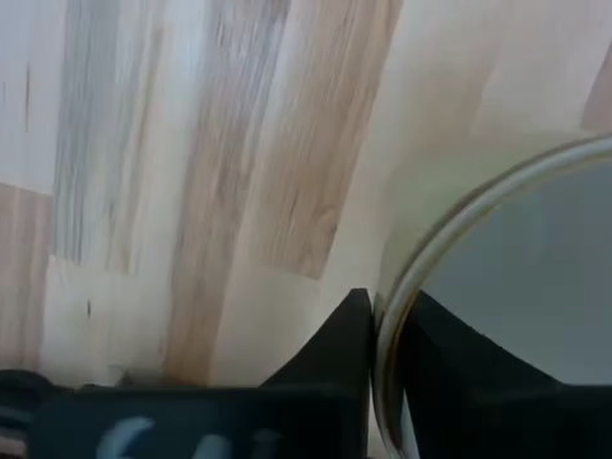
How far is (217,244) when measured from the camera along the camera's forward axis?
202 mm

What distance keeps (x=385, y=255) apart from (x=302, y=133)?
0.069 metres

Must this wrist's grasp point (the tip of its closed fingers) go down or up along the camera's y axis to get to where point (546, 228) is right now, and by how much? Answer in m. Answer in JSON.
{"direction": "up", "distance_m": 0.020}

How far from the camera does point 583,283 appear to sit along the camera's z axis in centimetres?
11.3

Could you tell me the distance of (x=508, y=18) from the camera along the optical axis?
16.3cm

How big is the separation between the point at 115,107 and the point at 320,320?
0.446ft

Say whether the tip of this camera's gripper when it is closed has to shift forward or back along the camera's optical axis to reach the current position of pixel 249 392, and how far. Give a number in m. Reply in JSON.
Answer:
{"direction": "back", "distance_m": 0.073}

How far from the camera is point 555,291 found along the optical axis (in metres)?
0.114

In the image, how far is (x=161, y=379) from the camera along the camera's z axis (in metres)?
0.227

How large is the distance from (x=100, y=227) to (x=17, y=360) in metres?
0.093

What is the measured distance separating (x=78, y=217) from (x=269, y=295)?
97mm

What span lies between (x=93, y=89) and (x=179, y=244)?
0.250 feet

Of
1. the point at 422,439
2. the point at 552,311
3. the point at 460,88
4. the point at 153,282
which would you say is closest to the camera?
the point at 422,439

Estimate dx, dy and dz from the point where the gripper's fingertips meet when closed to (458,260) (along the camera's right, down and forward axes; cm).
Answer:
(2.3, -1.1, 0.5)

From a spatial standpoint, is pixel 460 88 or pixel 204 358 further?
pixel 204 358

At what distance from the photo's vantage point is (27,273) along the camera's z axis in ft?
0.706

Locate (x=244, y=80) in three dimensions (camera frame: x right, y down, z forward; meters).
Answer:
(-0.026, -0.063, 0.179)

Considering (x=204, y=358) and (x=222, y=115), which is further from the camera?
(x=204, y=358)

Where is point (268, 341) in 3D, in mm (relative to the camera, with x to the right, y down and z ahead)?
(-19, 57, 214)

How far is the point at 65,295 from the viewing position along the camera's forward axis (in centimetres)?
21.7

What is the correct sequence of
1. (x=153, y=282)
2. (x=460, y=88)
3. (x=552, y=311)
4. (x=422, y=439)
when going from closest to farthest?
(x=422, y=439) < (x=552, y=311) < (x=460, y=88) < (x=153, y=282)

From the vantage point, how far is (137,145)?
0.192 meters

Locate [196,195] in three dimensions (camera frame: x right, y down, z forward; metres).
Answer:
(-0.050, -0.016, 0.196)

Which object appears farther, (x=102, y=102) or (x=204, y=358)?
(x=204, y=358)

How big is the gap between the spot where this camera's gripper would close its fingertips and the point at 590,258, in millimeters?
63

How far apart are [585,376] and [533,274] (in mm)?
37

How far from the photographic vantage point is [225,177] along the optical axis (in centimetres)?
19.2
